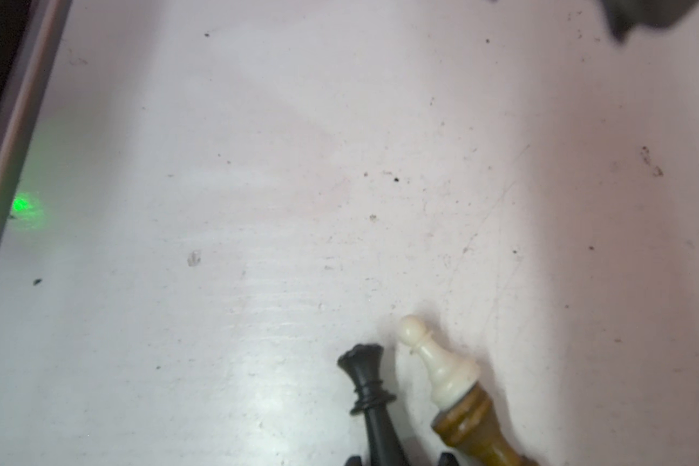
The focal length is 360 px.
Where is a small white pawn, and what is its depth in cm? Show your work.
Location: (440, 364)
Edges: (404, 317), (464, 395)
Size in the image = √((464 - 404)² + (395 - 317)²) = 98 px
Real size ≈ 2.7 cm
Distance from the camera = focal length · real size / size in the image = 360 · 2.7 / 98 = 9.9 cm
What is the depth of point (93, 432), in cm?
10.8
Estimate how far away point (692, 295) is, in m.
0.110
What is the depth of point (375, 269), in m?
0.118
